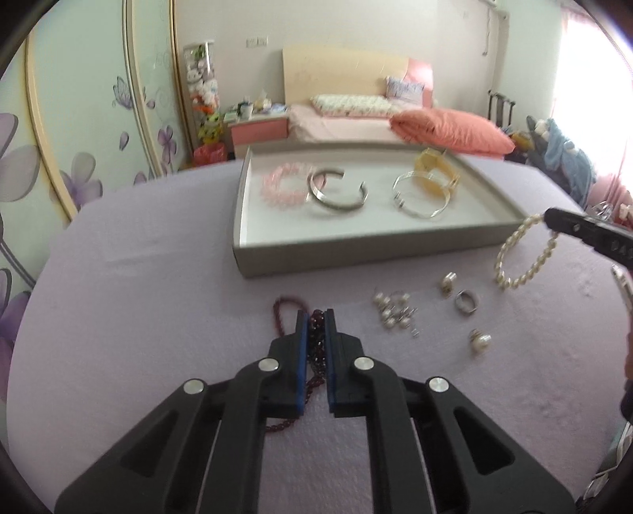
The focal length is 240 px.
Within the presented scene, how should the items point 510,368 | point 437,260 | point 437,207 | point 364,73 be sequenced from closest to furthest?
point 510,368
point 437,260
point 437,207
point 364,73

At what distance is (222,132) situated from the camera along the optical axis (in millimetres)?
1690

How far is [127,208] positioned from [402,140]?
4.778 ft

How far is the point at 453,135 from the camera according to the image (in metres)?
1.02

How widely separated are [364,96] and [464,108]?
142.6cm

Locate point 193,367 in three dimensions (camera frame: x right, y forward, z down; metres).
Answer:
(-0.083, 0.138, 0.074)

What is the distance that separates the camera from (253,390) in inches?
2.44

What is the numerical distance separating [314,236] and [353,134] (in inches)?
51.74

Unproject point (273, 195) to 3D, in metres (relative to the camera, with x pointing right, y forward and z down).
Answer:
(-0.046, 0.261, -0.069)

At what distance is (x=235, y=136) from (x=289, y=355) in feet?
6.32

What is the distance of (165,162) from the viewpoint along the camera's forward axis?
1292mm

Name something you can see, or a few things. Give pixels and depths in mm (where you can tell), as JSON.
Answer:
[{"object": "tray", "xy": [356, 253], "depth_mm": 192}, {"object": "pearl bracelet", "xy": [526, 253]}, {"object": "dark red bead bracelet", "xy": [317, 344]}]

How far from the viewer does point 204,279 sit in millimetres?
191

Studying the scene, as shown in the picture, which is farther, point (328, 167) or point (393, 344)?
point (328, 167)

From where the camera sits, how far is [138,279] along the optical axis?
0.19 m

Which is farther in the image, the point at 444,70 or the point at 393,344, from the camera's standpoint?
the point at 444,70

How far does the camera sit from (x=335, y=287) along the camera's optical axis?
0.19 meters

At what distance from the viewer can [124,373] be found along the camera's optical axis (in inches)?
4.93
